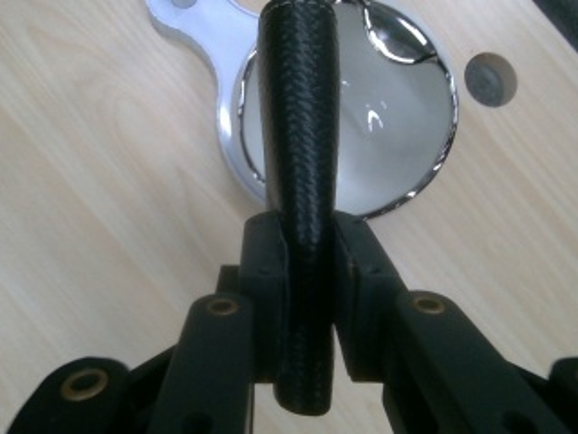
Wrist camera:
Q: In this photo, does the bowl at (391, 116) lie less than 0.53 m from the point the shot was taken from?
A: yes
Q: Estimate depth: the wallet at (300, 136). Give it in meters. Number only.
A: 0.093
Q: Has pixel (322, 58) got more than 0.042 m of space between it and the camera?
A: yes
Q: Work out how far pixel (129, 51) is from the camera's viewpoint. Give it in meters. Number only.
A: 0.301
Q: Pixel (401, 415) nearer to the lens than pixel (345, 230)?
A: yes
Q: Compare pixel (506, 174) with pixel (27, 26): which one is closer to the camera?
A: pixel (27, 26)
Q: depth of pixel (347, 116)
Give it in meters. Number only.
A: 0.256
